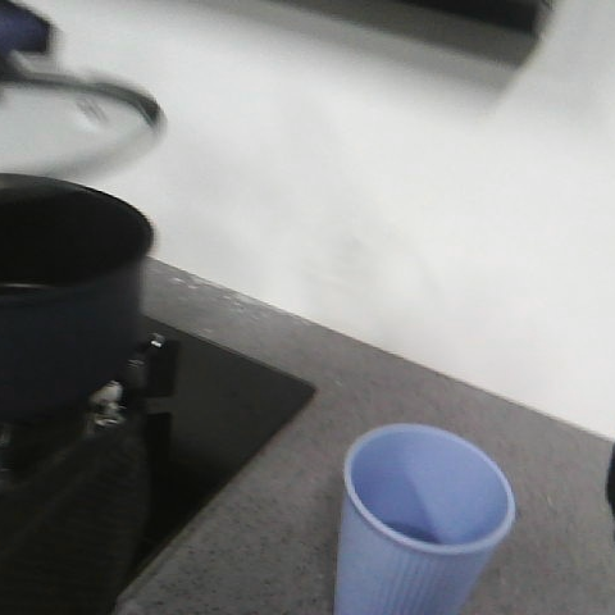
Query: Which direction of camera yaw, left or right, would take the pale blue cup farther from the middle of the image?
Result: Left.
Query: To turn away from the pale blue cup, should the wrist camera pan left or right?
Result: Left.
